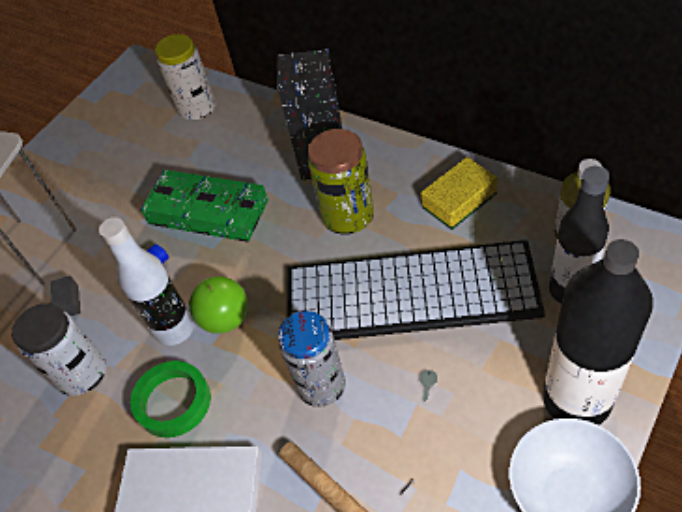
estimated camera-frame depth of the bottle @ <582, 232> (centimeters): 88.7
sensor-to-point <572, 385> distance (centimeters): 81.7
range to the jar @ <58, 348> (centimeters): 93.7
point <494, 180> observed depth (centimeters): 111.1
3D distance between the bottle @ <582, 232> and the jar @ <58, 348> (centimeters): 66.9
